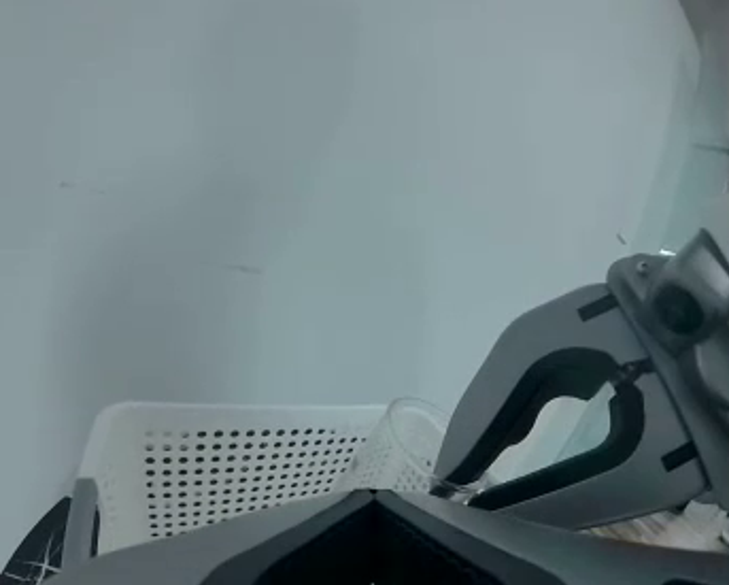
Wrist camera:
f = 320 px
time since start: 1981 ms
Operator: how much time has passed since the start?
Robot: 1981 ms
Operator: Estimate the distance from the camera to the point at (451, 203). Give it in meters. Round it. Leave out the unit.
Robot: 0.61
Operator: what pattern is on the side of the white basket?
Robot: rows of small holes
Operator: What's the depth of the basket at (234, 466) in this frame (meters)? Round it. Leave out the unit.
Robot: 0.30
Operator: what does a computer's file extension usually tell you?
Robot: the type of file
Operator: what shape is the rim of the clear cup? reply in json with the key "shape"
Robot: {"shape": "round"}
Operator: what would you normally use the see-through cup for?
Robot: it's normally used for holding a drink.
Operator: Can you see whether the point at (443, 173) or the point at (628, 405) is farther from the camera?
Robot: point at (443, 173)
